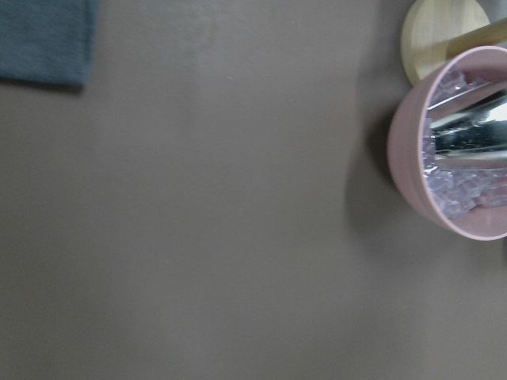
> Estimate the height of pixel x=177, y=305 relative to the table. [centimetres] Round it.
0 cm
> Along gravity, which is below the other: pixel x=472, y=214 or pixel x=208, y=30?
Pixel x=208, y=30
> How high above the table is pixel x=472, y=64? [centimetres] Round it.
7 cm
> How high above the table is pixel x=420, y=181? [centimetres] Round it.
8 cm
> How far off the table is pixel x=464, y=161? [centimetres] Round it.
7 cm
